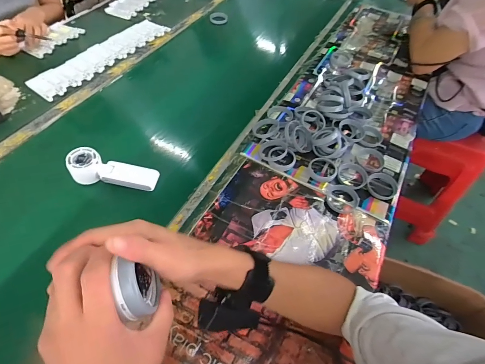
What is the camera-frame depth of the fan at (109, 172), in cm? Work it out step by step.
Edges: (65, 159), (154, 189)
Physical span across the view ≈ 18.5 cm
Span in pixels = √((154 - 65)² + (189 - 159)²) = 94 px
Focal length ≈ 290 px
Depth = focal length × physical span / span in pixels = 290 × 18.5 / 94 = 57.1 cm
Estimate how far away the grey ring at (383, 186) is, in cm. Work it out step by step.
Edges: (366, 185), (397, 185)
Physical span across the view ≈ 6.4 cm
Span in pixels = 397 - 366 = 31 px
Depth = focal length × physical span / span in pixels = 290 × 6.4 / 31 = 59.9 cm
